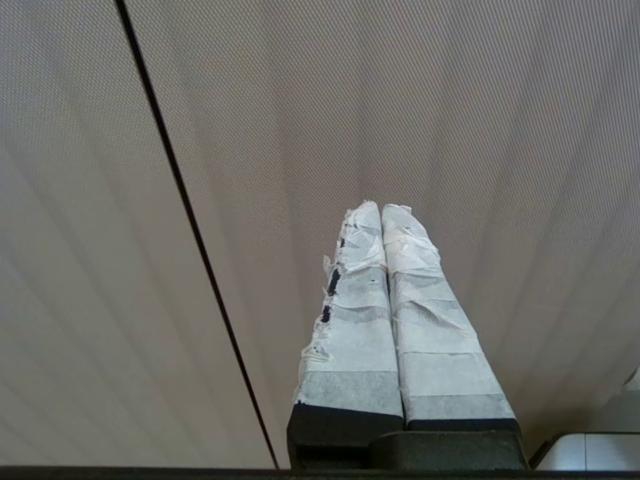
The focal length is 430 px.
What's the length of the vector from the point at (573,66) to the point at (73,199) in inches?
About 11.4 inches
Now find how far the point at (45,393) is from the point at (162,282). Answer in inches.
About 8.5 inches
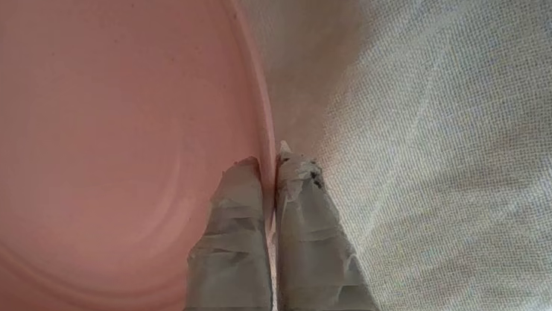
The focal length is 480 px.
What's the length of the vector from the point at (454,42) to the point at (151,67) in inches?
About 4.0 inches
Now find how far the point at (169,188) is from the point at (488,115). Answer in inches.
About 4.6 inches
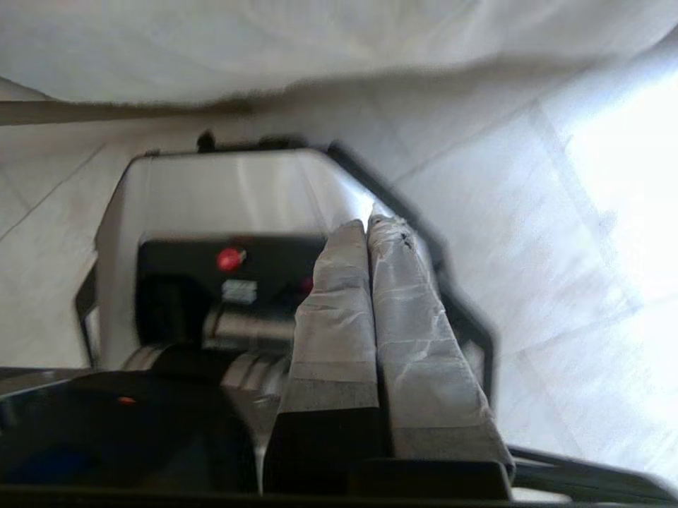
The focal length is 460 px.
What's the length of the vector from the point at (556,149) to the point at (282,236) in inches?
About 15.9 inches
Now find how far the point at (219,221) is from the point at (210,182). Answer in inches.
About 1.7 inches
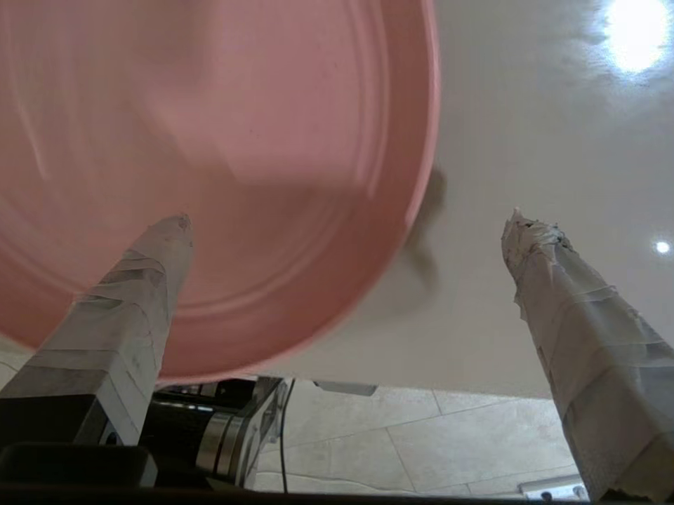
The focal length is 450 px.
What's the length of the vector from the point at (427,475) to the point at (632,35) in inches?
About 69.1 inches
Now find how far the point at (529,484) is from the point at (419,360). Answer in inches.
About 68.8 inches
